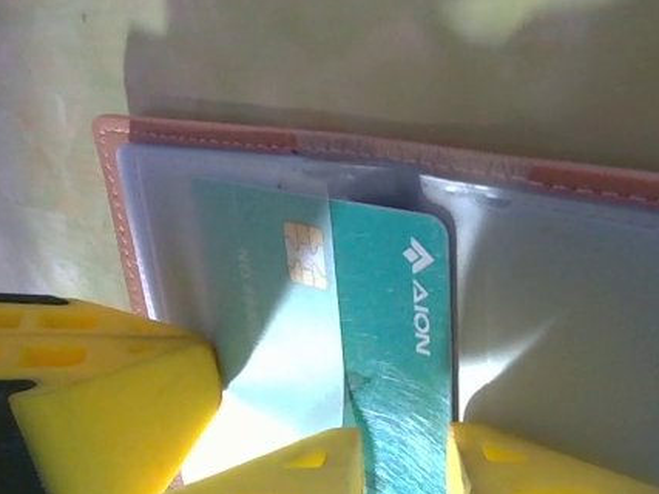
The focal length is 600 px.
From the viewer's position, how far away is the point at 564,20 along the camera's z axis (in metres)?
0.07

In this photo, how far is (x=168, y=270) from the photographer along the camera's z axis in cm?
13.3

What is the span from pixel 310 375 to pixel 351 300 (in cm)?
2.0

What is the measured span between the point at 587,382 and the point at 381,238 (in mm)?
36

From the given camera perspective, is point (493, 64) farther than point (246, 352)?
No

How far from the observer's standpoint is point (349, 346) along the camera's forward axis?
101 millimetres

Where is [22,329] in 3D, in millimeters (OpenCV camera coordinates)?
(-57, 15, 120)

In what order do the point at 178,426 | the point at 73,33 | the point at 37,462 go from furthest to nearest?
the point at 73,33 → the point at 178,426 → the point at 37,462

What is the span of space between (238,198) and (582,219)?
60mm

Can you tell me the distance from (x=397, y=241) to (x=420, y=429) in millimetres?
32

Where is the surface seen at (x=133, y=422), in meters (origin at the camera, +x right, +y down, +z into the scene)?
(-0.034, 0.030, 0.109)

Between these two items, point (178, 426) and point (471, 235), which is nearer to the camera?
point (471, 235)

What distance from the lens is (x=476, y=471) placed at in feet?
0.24

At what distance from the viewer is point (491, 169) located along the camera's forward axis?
0.08 metres

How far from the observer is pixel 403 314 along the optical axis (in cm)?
9.2

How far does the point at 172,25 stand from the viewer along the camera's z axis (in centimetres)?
11.8

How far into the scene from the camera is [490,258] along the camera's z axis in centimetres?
8.2
